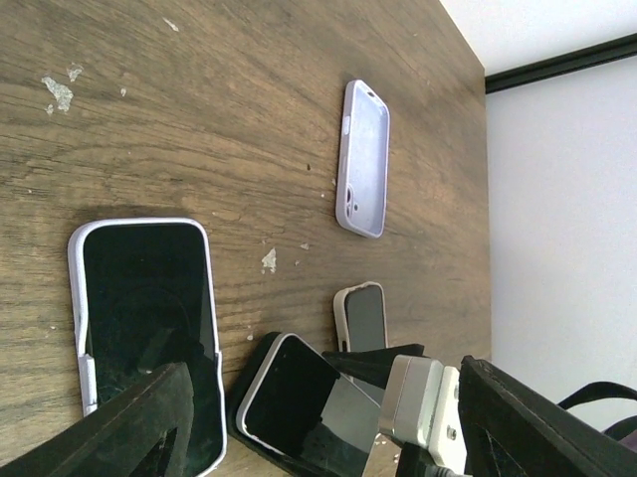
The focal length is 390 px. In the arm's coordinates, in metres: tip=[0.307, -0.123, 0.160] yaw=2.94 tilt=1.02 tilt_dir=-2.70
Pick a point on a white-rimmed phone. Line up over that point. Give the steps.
White-rimmed phone: at (140, 270)
Where the gripper would land: (83, 337)
Offset right in the picture ~ 0.026 m
Offset up in the picture ~ 0.032 m
Picture right, in the arm's axes = (cos(yaw), sin(yaw)) = (cos(2.94), sin(2.94)) = (-0.980, 0.200)
Picture up, in the arm's axes = (-sin(yaw), cos(yaw)) = (-0.200, -0.980)
Move = offset right * picture right + offset up * picture up = 0.026 * (-0.980, 0.200) + 0.032 * (-0.200, -0.980) = (-0.032, -0.026) m
Goal = tip + move = (0.307, -0.123) + (-0.032, -0.026) = (0.275, -0.149) m
Length of the move = sqrt((-0.032)**2 + (-0.026)**2) = 0.041 m
Lined up to begin with (within 0.02 m)? 0.041 >= 0.02, so no
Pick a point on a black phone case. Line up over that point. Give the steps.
Black phone case: at (244, 378)
Where the gripper would land: (83, 337)
Offset right in the picture ~ 0.103 m
Offset up in the picture ~ -0.039 m
Picture right, in the arm's axes = (cos(yaw), sin(yaw)) = (cos(2.94), sin(2.94)) = (-0.980, 0.200)
Picture up, in the arm's axes = (-sin(yaw), cos(yaw)) = (-0.200, -0.980)
Move = offset right * picture right + offset up * picture up = 0.103 * (-0.980, 0.200) + (-0.039) * (-0.200, -0.980) = (-0.093, 0.059) m
Goal = tip + move = (0.307, -0.123) + (-0.093, 0.059) = (0.214, -0.064) m
Length of the move = sqrt((-0.093)**2 + 0.059**2) = 0.110 m
Lined up to begin with (within 0.02 m)? 0.110 >= 0.02, so no
